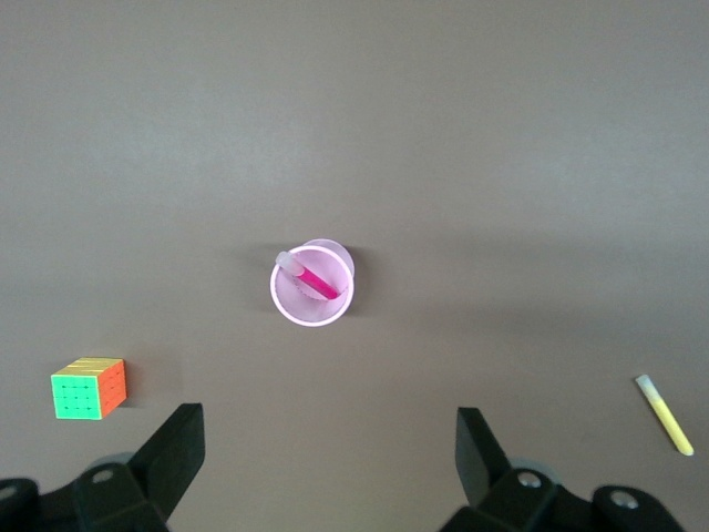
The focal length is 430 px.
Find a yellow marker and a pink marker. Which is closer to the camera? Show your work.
Yellow marker: pixel (644, 381), depth ≈ 57.0 cm
Pink marker: pixel (286, 261), depth ≈ 44.7 cm
Comparison: 44.7 < 57.0
Answer: pink marker
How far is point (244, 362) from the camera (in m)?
0.588
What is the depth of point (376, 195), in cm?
54.2
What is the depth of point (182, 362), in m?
0.591
